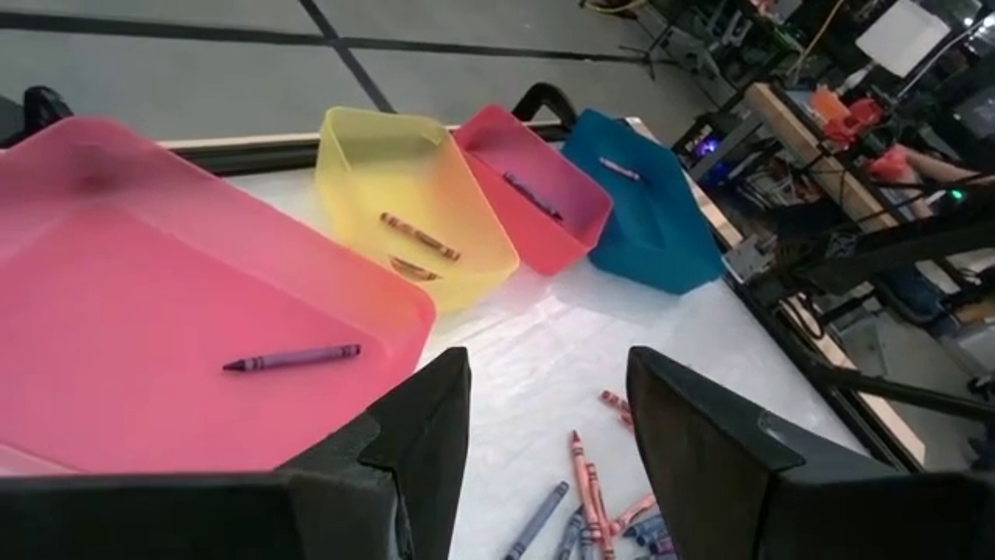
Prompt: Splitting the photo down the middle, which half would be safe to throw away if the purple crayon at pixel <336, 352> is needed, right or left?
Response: Right.

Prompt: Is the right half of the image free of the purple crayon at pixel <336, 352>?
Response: Yes.

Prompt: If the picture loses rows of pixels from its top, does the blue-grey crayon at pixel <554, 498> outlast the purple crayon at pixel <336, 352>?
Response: Yes.

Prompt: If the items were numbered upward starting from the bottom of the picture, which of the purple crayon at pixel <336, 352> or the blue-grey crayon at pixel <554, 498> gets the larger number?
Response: The purple crayon.

